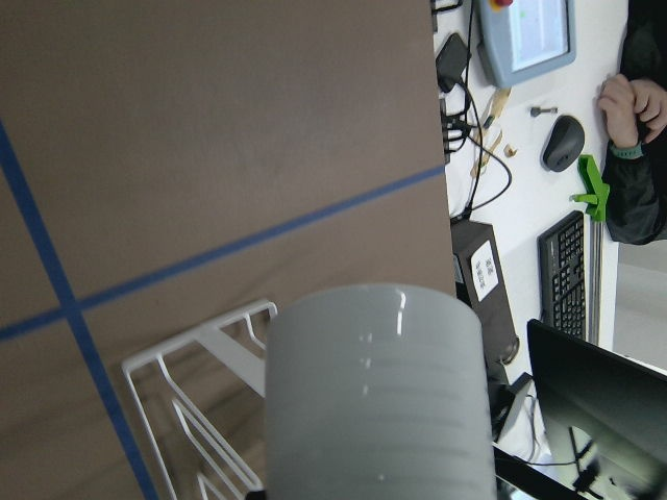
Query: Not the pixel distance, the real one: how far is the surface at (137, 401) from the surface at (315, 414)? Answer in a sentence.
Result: The surface at (137, 401) and the surface at (315, 414) are 301 millimeters apart.
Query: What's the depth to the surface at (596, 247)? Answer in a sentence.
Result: The camera sees the surface at (596, 247) at a depth of 1038 millimeters.
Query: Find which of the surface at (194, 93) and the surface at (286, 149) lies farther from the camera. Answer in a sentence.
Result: Between the surface at (194, 93) and the surface at (286, 149), the one lying at greater depth is the surface at (286, 149).
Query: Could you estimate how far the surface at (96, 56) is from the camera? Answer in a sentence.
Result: The camera is separated from the surface at (96, 56) by 317 millimeters.
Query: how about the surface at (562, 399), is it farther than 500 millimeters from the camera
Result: yep
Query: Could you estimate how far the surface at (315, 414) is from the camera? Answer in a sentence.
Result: Relative to the camera, the surface at (315, 414) sits at a depth of 128 millimeters.
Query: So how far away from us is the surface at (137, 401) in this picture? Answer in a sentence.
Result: The surface at (137, 401) has a depth from the camera of 378 millimeters.
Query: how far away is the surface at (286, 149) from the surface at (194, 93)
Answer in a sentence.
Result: The vector from the surface at (194, 93) to the surface at (286, 149) has a length of 90 millimeters.
